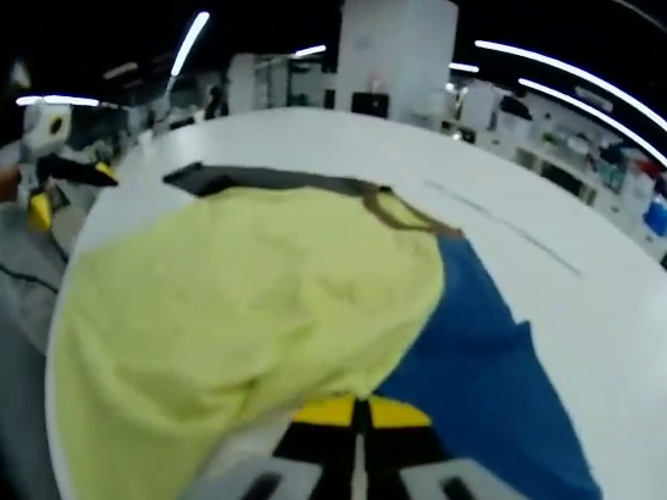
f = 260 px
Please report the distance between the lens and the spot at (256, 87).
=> Estimated at 469 cm.
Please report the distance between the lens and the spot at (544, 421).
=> Estimated at 9 cm.
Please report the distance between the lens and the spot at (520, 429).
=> Estimated at 9 cm.
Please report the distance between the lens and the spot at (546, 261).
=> Estimated at 24 cm.
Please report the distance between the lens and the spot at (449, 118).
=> Estimated at 212 cm.
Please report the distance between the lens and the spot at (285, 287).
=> Estimated at 18 cm.
